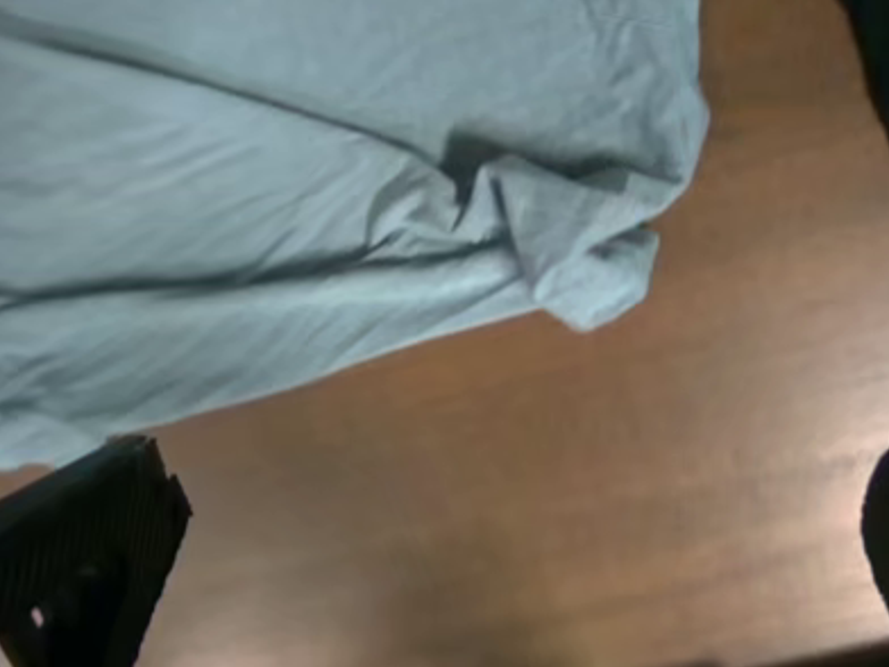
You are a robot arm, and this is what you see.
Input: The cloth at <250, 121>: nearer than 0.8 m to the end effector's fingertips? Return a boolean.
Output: true
